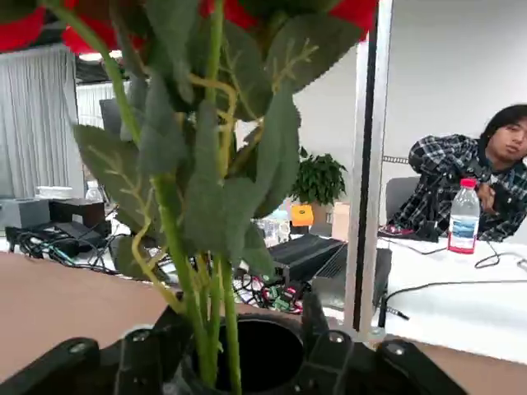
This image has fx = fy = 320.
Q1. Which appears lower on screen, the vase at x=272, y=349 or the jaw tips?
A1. the vase at x=272, y=349

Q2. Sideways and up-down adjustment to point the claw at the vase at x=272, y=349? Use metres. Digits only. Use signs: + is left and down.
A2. -0.012, +0.033

